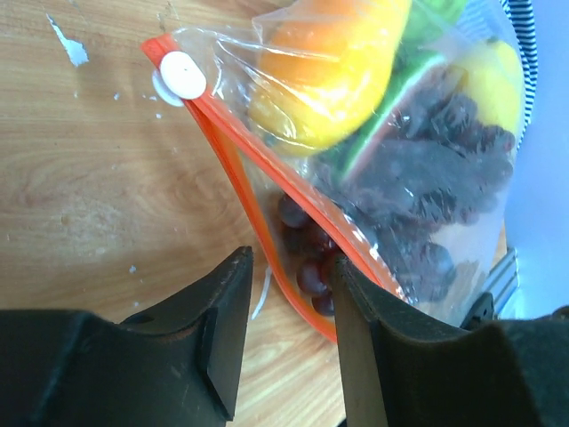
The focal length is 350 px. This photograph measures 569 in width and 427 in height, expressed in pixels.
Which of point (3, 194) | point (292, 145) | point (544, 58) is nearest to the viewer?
point (3, 194)

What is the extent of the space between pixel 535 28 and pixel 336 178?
0.63m

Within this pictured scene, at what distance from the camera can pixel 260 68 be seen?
0.15m

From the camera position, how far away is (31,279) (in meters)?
0.12

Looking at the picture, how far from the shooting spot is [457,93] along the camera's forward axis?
201 mm

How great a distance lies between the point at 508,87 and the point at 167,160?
0.22 metres

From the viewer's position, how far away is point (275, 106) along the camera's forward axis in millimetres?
156

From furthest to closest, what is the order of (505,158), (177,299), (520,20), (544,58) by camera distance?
(544,58), (520,20), (505,158), (177,299)

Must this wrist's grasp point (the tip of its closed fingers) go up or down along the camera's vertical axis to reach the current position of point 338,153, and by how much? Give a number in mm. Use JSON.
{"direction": "up", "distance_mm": 50}

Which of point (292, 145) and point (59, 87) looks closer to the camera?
point (59, 87)

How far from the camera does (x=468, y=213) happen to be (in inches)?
8.11

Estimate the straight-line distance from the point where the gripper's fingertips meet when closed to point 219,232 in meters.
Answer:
0.04

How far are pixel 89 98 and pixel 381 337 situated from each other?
13.3cm

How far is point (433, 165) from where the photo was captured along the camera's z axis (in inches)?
7.67

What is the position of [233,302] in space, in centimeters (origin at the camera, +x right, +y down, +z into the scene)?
(-1.7, 2.5, 10.2)

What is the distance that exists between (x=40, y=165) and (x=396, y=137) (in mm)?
159

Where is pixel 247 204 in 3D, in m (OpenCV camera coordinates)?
(-0.020, -0.006, 0.166)

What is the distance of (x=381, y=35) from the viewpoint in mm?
163

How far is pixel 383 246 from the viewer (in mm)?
163

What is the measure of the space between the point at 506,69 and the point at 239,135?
0.20 meters

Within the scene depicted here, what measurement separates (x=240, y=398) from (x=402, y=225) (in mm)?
120

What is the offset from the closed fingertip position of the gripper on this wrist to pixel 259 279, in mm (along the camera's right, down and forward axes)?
(-16, 16, 39)

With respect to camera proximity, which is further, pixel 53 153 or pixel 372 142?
pixel 372 142

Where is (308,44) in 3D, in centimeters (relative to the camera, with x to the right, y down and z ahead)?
(0.8, -7.7, 15.4)

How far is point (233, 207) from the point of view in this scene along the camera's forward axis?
0.585 ft

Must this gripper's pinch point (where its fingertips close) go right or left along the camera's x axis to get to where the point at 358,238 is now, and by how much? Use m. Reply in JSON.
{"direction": "right", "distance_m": 0.029}

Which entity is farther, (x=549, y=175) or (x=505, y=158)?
(x=549, y=175)
